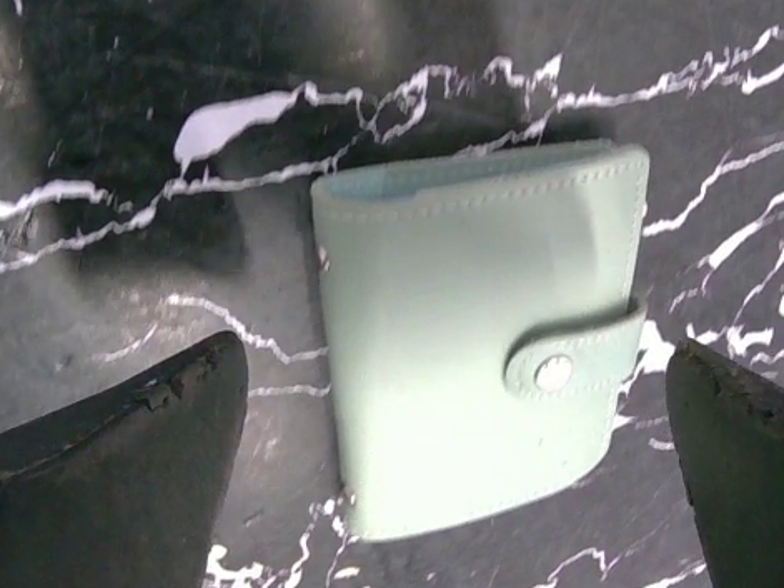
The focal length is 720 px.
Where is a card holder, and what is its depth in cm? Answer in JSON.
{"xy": [475, 245], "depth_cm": 15.6}
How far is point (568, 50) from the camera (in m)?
0.161
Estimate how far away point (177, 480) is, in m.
0.114
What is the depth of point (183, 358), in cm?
12.6
